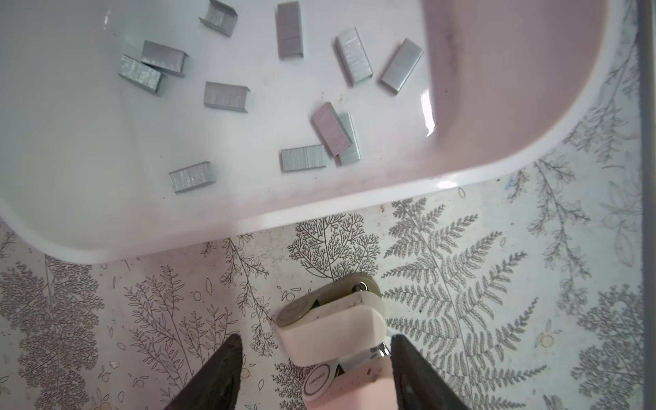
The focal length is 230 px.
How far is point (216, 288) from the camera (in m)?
0.162
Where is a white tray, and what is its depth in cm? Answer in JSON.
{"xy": [506, 79], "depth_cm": 10.6}
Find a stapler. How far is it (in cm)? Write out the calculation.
Location: (331, 323)
Endpoints: (280, 337), (383, 303)
Span in the image = √((383 - 280)² + (337 - 303)²) = 108 px
Actual span ≈ 6.0 cm
Distance from the camera = focal length × actual span / span in the image = 230 × 6.0 / 108 = 12.8 cm
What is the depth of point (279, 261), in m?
0.157
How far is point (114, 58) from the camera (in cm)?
14.7
